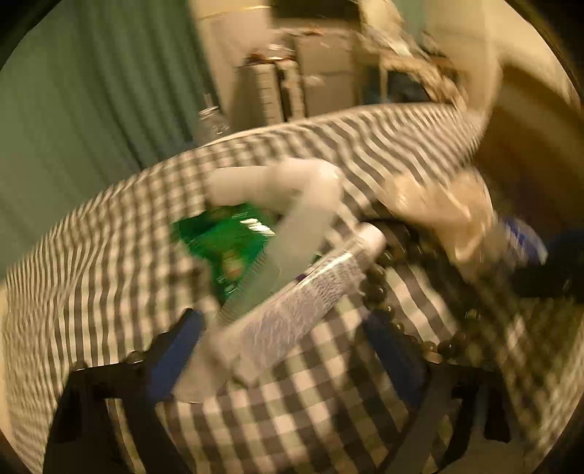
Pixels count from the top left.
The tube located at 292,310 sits 9.8 cm from the camera.
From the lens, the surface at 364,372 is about 9.8 cm away.
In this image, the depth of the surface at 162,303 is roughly 13.8 cm.
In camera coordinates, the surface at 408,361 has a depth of 6.4 cm.
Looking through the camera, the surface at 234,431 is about 8.9 cm away.
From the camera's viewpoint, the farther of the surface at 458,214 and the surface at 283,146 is the surface at 283,146.
